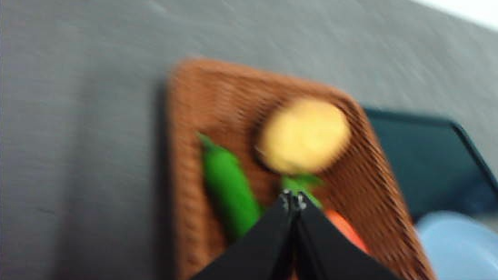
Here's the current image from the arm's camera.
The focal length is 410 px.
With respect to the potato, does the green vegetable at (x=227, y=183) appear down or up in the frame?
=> down
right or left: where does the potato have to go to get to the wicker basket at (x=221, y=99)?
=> left
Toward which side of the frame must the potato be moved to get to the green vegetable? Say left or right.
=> left
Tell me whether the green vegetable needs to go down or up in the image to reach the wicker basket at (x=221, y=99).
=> up
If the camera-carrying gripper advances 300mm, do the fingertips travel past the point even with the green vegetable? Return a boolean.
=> true
